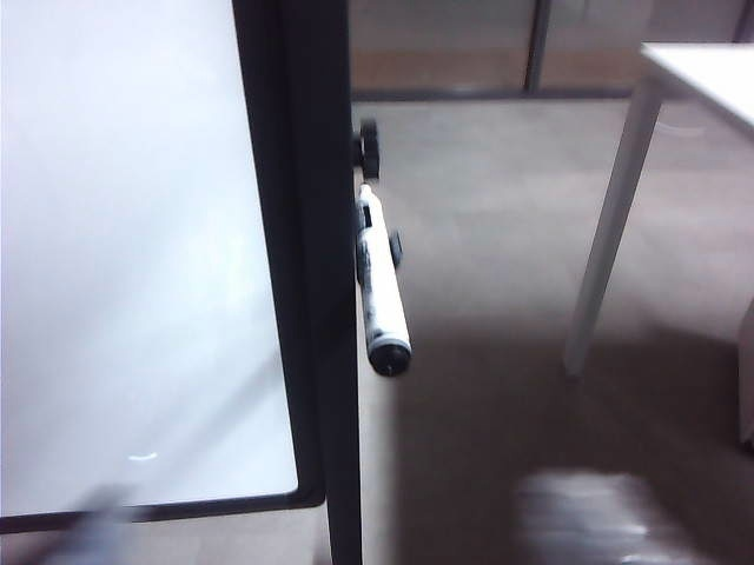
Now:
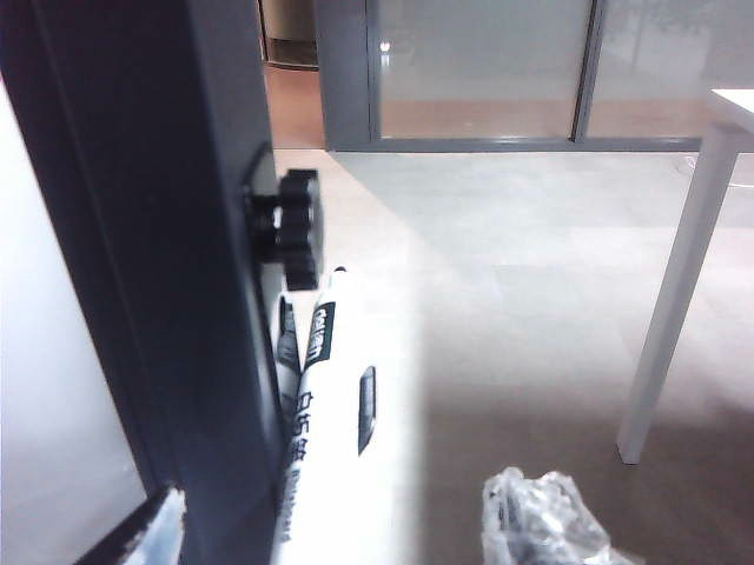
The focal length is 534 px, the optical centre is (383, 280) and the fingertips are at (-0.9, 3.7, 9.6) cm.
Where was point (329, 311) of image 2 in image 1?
[366, 210]
